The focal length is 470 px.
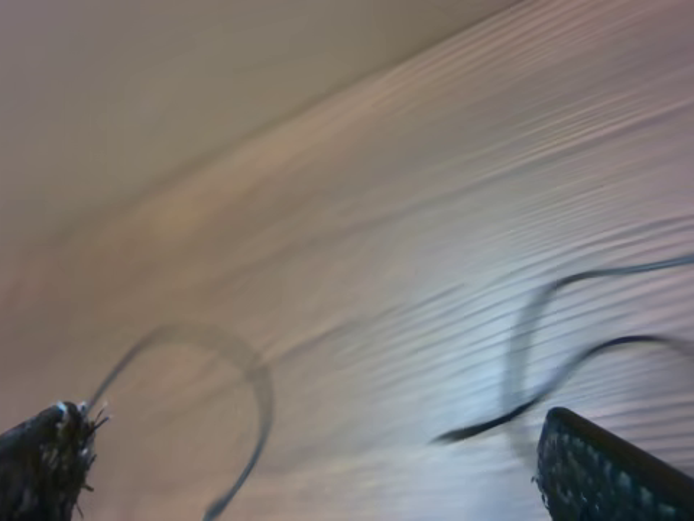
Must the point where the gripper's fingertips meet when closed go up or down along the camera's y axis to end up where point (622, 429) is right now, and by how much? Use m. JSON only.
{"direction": "down", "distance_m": 0.086}

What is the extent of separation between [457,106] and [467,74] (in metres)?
0.035

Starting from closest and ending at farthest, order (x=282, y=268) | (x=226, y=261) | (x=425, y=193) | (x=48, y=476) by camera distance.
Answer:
1. (x=48, y=476)
2. (x=425, y=193)
3. (x=282, y=268)
4. (x=226, y=261)

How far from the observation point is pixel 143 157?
1.866 ft

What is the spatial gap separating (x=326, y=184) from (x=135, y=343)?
0.296 m

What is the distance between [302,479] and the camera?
0.424 metres

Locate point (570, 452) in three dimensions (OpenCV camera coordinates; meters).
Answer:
(0.040, 0.035, 0.087)

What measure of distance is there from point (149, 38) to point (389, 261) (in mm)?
304

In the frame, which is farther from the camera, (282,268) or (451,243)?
(282,268)

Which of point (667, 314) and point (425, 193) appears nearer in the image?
point (667, 314)

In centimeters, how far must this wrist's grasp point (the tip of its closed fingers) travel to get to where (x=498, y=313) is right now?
33.1

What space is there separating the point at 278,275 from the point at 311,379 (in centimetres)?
11.5

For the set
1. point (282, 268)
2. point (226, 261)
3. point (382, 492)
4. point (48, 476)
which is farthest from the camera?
point (226, 261)

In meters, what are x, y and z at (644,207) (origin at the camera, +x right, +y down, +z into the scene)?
(0.232, -0.041, 0.378)

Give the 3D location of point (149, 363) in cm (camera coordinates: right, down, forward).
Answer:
(-22.8, 11.9, 52.9)

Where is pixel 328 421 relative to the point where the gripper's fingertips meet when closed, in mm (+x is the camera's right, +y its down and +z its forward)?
(-12, 113, 335)

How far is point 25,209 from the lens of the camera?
0.618 meters

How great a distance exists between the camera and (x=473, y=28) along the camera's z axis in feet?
1.578

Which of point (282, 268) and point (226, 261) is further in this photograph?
point (226, 261)

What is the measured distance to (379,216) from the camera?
0.466m

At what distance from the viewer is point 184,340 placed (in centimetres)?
51.8

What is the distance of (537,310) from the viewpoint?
388 mm

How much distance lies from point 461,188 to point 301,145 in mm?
191

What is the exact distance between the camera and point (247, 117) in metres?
0.542

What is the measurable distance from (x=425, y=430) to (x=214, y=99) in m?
0.398

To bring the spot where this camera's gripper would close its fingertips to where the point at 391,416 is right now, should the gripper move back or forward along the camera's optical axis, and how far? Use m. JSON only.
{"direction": "forward", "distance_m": 0.315}

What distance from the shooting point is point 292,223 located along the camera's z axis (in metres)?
0.503
